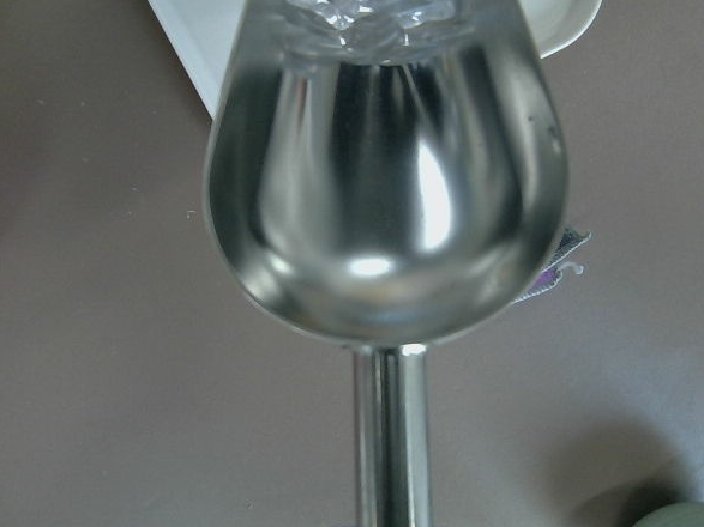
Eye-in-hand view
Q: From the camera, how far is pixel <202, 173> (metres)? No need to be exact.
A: About 0.31 m.
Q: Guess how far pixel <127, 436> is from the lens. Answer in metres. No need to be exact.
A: About 0.36 m.
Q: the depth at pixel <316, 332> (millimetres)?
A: About 130 mm.
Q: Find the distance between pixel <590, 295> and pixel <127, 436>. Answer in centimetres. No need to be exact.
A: About 32 cm.
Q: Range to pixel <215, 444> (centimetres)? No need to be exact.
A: About 37 cm.
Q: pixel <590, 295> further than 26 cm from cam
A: Yes.
